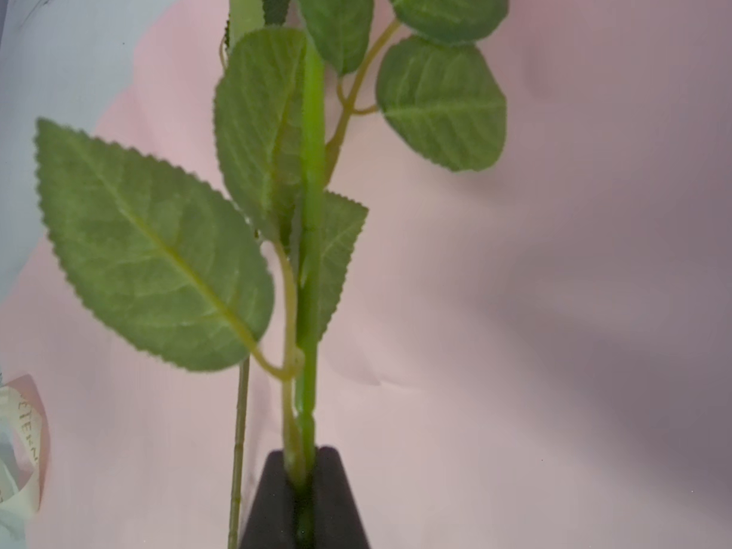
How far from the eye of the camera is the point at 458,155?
0.100 m

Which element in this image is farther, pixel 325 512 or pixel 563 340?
pixel 563 340

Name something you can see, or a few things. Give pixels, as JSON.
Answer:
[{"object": "coral rose stem", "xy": [311, 265]}]

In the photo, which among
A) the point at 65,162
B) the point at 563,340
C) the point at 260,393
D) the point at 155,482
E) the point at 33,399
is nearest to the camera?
the point at 65,162

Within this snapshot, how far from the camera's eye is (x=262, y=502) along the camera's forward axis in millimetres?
77

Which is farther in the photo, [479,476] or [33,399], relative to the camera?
[33,399]

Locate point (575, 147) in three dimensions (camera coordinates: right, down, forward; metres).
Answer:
(0.061, -0.036, 0.130)

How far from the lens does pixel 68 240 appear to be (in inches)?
2.57

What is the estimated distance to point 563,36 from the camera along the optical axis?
0.433 feet

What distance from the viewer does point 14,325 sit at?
0.311 metres

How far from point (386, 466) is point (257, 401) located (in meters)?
0.064

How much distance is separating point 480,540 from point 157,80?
0.269 m

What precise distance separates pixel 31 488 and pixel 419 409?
318mm

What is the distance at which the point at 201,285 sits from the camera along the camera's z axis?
0.075 meters

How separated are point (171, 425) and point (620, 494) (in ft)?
0.629

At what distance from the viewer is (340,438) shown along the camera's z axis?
0.532 ft

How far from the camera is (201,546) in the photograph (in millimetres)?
196

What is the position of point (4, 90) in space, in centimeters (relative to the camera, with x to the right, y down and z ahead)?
(-38.4, -18.2, 35.7)
